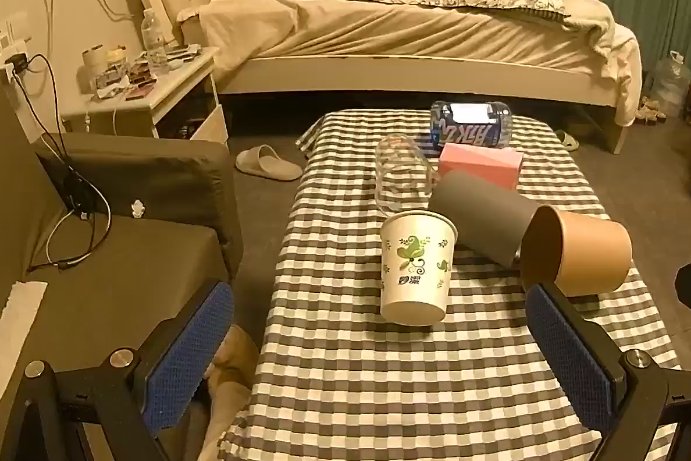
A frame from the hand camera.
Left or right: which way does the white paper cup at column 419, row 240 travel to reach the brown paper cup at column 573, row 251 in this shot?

right

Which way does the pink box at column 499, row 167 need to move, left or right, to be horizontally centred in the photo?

left

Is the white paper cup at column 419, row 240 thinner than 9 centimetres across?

Yes

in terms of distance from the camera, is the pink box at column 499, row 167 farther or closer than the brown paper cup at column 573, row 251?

farther

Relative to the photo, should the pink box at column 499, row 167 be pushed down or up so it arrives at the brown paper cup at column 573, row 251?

down

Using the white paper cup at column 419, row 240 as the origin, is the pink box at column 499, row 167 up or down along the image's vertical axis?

up

